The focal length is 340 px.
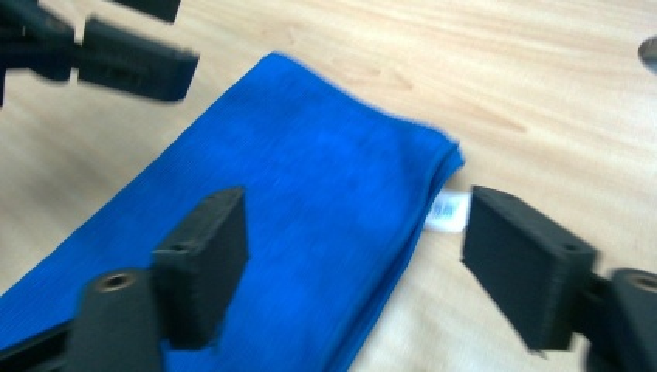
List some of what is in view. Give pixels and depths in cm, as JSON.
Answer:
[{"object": "small white label", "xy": [448, 211], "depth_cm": 17.0}, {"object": "cloth", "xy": [326, 203], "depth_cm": 17.4}]

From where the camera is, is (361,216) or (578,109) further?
(578,109)

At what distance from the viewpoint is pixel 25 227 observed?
19.0 cm

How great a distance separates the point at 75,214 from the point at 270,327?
137mm

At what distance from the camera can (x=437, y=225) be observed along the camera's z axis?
0.547ft

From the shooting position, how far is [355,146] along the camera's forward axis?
0.193 meters

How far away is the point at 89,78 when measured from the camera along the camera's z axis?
12.6 centimetres

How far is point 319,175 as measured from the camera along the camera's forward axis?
0.606ft

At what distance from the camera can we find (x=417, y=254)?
16.0cm

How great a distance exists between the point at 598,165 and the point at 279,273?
17.4 cm

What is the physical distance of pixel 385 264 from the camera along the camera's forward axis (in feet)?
0.495

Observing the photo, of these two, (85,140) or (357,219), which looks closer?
(357,219)

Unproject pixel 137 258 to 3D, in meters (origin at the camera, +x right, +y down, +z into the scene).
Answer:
(-0.098, 0.037, 0.171)

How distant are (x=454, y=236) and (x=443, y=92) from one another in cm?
9.9

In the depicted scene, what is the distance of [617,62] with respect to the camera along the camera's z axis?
213mm

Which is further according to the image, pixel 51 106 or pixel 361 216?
pixel 51 106

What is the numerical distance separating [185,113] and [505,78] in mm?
212

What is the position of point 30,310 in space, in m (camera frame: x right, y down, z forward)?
(-0.144, 0.061, 0.162)
